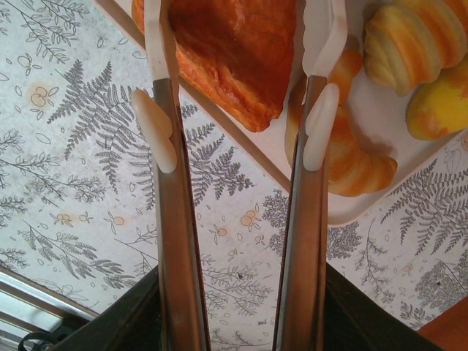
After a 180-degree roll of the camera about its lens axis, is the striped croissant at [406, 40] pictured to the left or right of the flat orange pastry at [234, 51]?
left
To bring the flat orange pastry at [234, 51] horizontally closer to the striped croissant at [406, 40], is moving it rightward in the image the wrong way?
no
